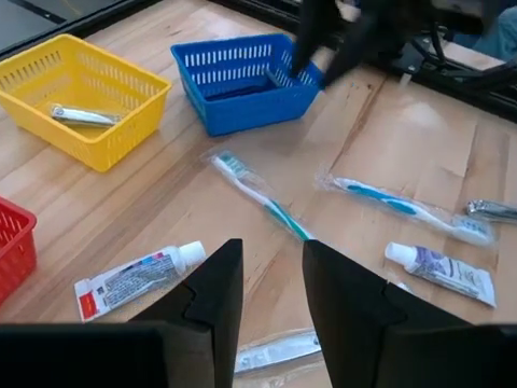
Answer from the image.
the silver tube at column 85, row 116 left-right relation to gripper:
left
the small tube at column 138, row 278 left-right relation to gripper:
left
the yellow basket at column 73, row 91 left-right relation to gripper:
left
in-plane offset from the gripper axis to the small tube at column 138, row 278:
left by 9.2 centimeters and down by 9.6 centimeters
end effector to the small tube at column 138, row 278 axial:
13.5 centimeters
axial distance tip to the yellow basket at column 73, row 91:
33.0 centimeters
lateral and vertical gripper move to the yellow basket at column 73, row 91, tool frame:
left by 21.2 centimeters and up by 3.4 centimeters
